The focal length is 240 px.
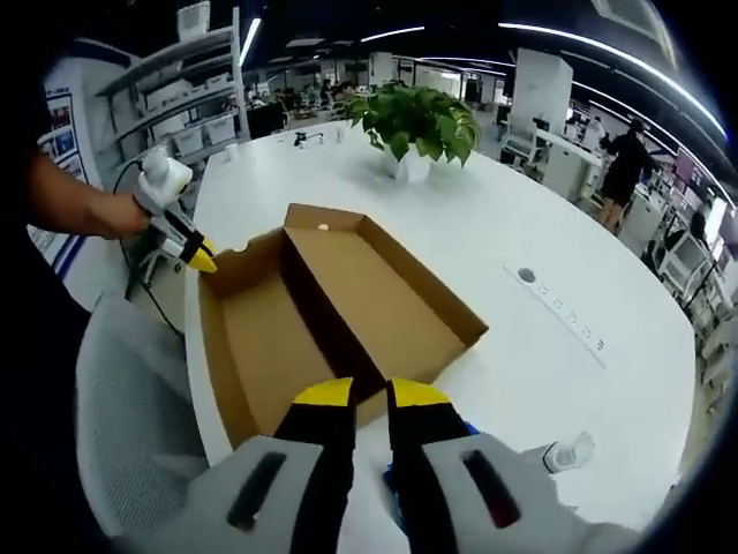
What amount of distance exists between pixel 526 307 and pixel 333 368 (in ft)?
1.063

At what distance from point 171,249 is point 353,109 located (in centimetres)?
56.8

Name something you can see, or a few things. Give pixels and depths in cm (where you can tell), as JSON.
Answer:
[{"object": "blue-and-white soft pack", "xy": [394, 494]}, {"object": "brown cardboard shoe box", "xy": [260, 346], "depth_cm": 30.8}, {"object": "small clear bottle", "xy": [569, 453]}, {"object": "grey chair", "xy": [127, 427]}, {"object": "round white table", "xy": [554, 266], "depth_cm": 42.0}, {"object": "potted plant", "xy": [415, 115], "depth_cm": 50.6}]

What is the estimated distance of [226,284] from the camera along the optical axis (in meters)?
0.354

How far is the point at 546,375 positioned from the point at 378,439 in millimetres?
249

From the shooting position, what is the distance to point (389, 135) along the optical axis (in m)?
0.559

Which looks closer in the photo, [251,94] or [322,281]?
[322,281]

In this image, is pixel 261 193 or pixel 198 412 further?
pixel 261 193

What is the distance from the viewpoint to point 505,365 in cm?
28.2

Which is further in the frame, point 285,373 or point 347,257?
point 347,257

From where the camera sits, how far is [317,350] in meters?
0.308

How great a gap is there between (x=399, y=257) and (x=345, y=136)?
1.046 m

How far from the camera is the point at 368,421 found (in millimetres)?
234

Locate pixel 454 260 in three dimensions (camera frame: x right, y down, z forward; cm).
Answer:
(15.9, -2.3, 43.6)

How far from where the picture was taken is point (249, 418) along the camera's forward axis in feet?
0.725

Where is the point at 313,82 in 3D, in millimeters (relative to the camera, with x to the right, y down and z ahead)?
(-1502, -5010, 4832)

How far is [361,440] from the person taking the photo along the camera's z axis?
22.5 cm

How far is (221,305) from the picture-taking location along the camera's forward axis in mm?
352
